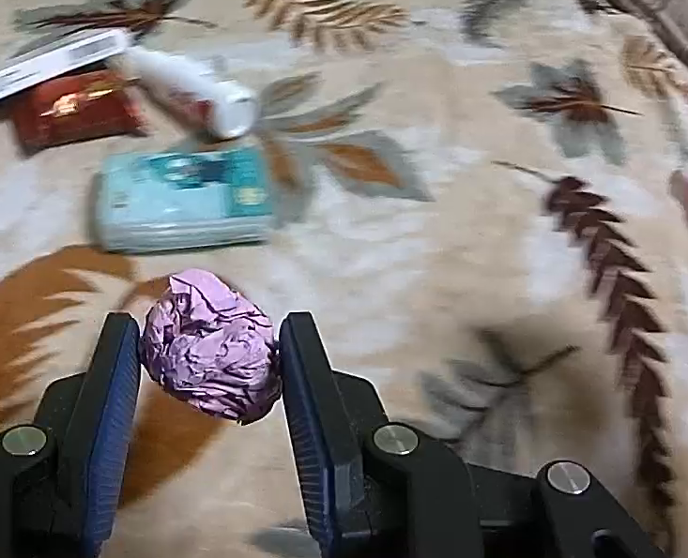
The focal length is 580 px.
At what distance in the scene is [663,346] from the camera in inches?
10.54

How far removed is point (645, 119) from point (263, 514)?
17.44 inches

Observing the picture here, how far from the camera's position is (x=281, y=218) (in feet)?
0.905

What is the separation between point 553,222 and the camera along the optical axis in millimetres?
315

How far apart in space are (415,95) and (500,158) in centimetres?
7.1

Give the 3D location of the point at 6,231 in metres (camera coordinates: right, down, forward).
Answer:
(-0.152, -0.018, 0.230)

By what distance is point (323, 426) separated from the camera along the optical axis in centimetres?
9.0

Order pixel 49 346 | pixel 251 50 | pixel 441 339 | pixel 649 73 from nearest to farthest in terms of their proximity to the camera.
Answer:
pixel 49 346
pixel 441 339
pixel 251 50
pixel 649 73

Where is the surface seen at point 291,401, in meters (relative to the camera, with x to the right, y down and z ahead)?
(-0.009, 0.023, 0.105)

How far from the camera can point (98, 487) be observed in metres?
0.075

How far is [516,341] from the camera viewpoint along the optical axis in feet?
0.822

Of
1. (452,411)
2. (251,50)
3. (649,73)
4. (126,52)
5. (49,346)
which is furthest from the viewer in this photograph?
(649,73)

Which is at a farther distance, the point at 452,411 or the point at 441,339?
the point at 441,339

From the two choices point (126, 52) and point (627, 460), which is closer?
point (627, 460)

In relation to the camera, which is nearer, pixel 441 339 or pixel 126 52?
pixel 441 339

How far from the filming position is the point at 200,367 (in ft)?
0.354

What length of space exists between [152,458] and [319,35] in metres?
0.346

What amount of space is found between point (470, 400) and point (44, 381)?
16.2 cm

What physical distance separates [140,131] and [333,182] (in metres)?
0.111

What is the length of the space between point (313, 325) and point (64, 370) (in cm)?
12.4

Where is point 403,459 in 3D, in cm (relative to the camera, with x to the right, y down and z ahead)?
(1.0, 2.7, 8.3)

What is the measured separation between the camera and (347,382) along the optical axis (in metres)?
0.104

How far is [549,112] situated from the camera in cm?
40.9
